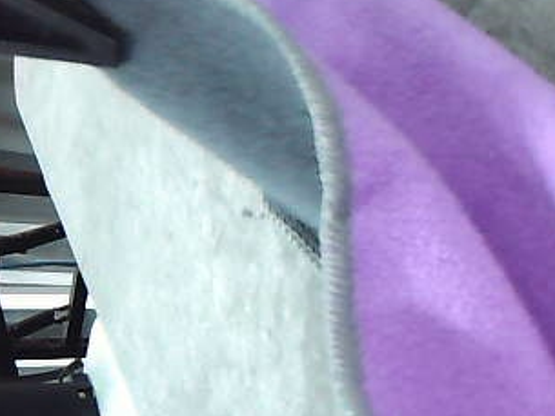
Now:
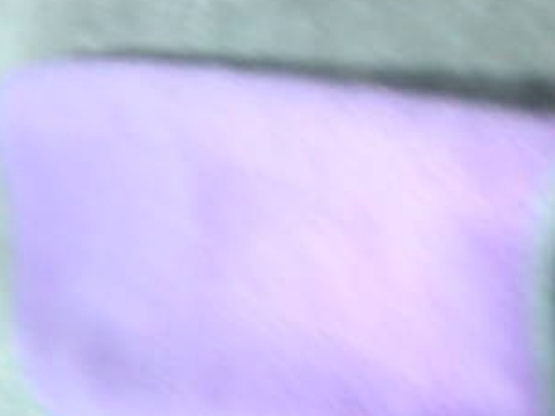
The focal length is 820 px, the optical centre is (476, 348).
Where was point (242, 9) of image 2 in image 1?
out of view
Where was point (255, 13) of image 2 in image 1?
out of view
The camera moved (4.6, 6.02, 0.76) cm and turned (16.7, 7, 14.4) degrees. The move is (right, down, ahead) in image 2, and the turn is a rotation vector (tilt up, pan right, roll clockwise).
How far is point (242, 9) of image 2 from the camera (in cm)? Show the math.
In image 1: out of view, so can't triangulate
Depth by eye ≈ 20.3 cm
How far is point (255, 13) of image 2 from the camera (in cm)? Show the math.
In image 1: out of view, so can't triangulate
Depth by eye ≈ 19.9 cm
